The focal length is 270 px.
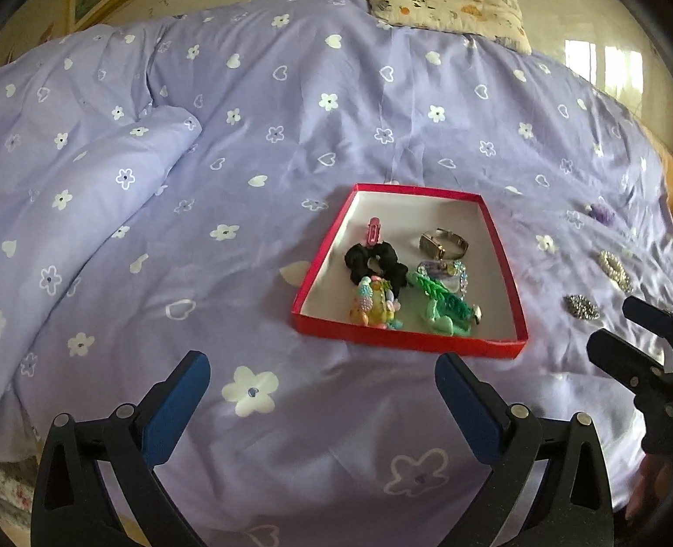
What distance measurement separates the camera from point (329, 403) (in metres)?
0.180

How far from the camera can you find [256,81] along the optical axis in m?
0.488

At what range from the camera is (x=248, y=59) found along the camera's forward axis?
1.493 feet

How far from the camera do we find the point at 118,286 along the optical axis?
0.281 meters

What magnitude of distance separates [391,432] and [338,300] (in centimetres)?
14.8

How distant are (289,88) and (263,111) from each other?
0.082 m

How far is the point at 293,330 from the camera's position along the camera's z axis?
0.241 m

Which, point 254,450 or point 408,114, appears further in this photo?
point 408,114

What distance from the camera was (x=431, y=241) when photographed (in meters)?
0.306

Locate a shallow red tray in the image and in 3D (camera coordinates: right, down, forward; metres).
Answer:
(407,339), at (0.058, 0.053, 0.210)

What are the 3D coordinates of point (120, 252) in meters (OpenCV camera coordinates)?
(-0.348, -0.035, 0.334)

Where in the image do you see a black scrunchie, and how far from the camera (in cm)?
[382, 259], 29.2 cm

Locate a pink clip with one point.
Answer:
[374, 231]

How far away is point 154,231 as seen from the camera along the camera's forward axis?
377 mm

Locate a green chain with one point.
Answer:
[444, 299]

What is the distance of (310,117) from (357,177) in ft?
0.614

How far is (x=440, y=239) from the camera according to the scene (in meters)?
0.340

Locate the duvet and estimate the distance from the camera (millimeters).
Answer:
(335, 120), 509 millimeters

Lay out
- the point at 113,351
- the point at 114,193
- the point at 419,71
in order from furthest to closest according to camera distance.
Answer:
the point at 419,71
the point at 114,193
the point at 113,351

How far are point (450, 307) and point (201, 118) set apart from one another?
0.707 m

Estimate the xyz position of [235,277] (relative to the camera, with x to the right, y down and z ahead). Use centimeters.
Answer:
(-11.6, 0.4, 29.6)

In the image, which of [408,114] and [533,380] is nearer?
[533,380]
